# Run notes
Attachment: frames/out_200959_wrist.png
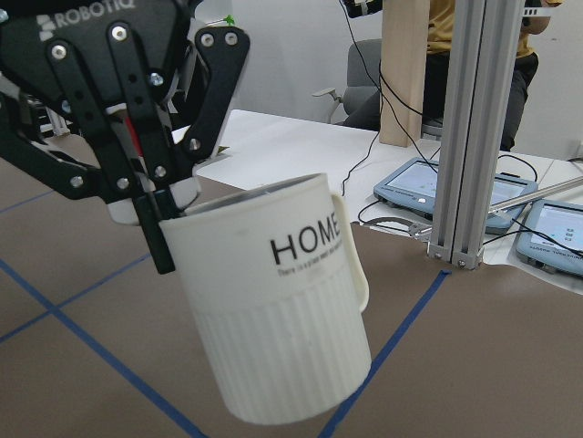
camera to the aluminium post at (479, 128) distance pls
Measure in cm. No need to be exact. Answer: 48 centimetres
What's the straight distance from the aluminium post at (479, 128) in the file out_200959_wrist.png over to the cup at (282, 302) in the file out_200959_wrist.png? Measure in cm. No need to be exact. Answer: 38 centimetres
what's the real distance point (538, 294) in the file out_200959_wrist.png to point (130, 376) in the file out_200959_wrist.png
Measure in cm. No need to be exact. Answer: 49 centimetres
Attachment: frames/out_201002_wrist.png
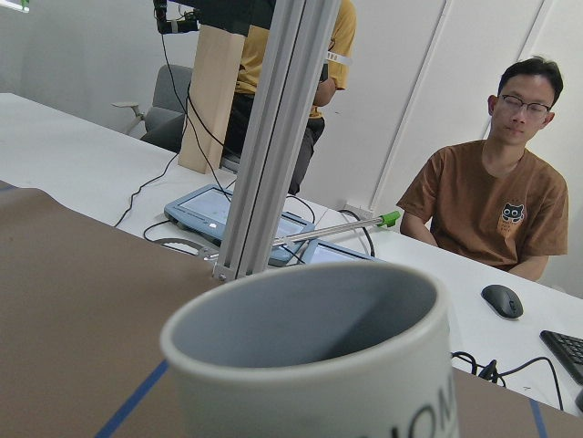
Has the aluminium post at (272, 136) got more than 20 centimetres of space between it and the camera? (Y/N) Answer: Y
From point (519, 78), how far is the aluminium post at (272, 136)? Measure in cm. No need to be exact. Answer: 116 centimetres
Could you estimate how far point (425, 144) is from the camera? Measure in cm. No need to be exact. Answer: 229 centimetres
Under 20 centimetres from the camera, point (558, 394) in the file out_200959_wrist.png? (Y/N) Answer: N
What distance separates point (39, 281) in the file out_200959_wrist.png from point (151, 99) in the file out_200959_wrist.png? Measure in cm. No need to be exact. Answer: 54 centimetres
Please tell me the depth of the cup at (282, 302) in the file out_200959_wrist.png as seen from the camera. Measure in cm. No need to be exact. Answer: 20 centimetres
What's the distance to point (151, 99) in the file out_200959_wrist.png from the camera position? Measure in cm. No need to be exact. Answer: 20 centimetres
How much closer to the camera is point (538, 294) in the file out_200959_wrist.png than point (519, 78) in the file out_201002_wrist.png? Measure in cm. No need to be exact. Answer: 80 centimetres
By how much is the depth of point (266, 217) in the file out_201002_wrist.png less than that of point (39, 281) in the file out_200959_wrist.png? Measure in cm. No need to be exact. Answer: 10 centimetres
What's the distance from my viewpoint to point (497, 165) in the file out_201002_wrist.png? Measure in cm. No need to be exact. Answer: 141 centimetres
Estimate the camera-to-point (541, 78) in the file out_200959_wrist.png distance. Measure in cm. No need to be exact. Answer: 209 centimetres
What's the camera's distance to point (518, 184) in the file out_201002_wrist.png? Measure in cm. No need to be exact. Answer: 139 centimetres
